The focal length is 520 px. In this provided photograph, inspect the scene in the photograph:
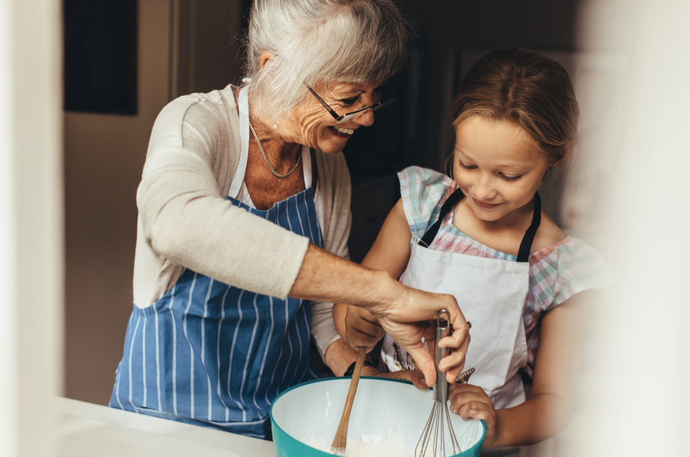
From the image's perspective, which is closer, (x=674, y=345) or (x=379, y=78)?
(x=674, y=345)

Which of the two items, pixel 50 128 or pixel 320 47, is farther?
pixel 320 47

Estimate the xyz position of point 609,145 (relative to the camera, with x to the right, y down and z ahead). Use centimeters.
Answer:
(26, -8, 51)

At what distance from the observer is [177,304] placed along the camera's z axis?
97 cm

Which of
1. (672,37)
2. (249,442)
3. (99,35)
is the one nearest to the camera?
(672,37)

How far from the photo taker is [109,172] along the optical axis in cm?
208

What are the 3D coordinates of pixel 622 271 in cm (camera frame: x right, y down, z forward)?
(23, 4, 42)

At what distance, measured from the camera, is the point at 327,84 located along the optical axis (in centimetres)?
93

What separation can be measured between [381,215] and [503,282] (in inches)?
38.9

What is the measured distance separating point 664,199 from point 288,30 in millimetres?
714

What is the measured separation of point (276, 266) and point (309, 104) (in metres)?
0.45

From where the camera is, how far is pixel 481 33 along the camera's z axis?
5.48ft

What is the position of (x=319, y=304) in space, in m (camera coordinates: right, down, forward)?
(-0.06, 0.19, 1.26)

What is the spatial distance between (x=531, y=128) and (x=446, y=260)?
294mm

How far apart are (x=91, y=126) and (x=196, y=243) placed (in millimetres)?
1749

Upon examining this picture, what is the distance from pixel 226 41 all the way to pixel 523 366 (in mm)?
1714

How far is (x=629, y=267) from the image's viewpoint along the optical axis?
0.41 meters

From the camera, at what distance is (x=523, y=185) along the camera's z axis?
34.4 inches

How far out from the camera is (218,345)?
1.02m

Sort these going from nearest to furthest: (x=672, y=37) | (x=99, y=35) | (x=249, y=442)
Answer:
1. (x=672, y=37)
2. (x=249, y=442)
3. (x=99, y=35)

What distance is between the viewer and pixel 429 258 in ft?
3.29

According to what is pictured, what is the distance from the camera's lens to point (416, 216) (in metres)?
1.07

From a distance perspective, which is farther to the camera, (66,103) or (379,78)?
(66,103)
